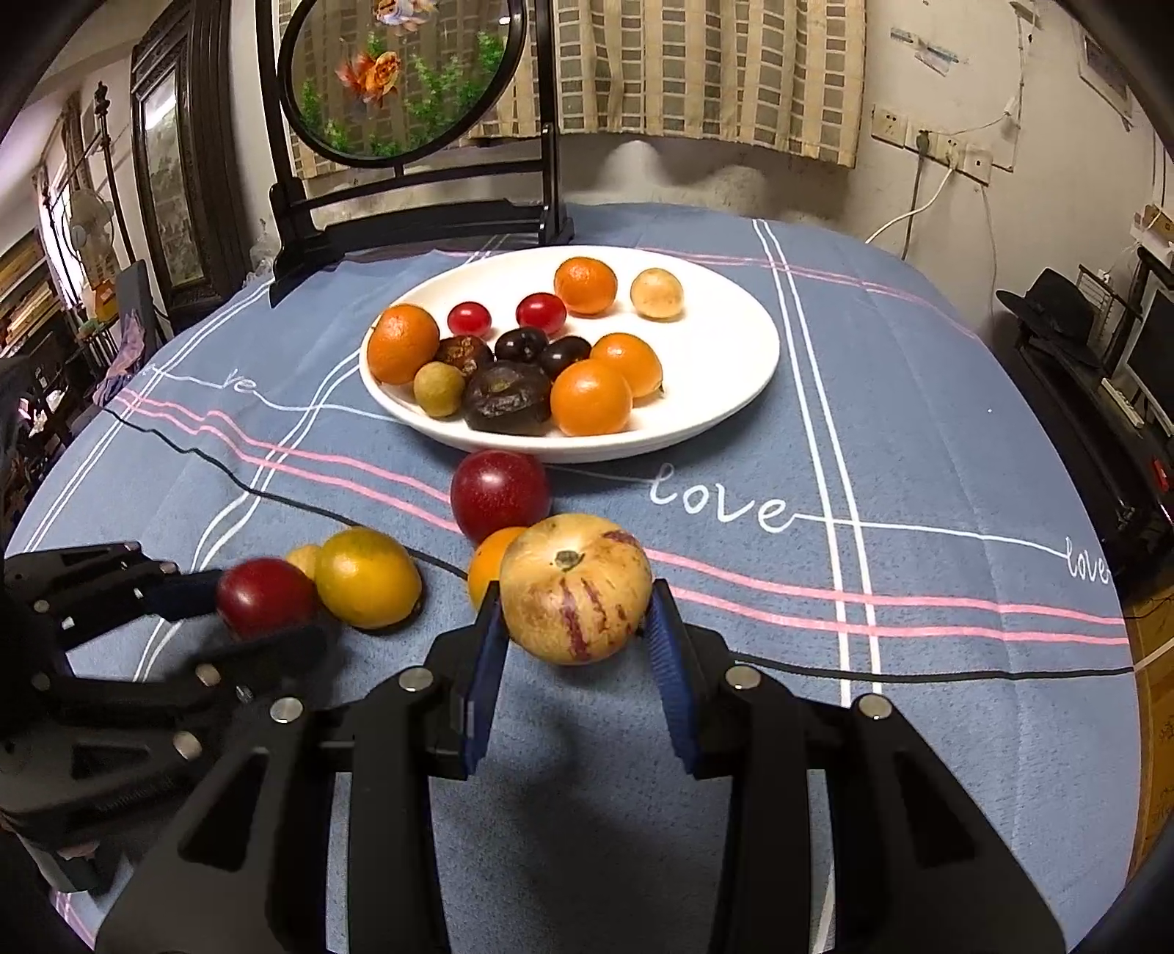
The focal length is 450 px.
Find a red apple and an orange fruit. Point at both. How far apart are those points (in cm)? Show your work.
Red apple: at (499, 488), depth ≈ 16.4 cm
Orange fruit: at (588, 395), depth ≈ 19.0 cm
Difference across the image ≈ 5.1 cm
Depth difference = 19.0 - 16.4 = 2.6 cm
Straight-line distance = √(difference across the image² + depth difference²) = √(5.1² + 2.6²) = 5.7 cm
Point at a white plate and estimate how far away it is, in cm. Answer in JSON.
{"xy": [719, 352], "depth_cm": 26.1}
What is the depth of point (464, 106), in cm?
31.9
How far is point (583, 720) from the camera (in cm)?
13.3
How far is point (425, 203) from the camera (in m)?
1.012
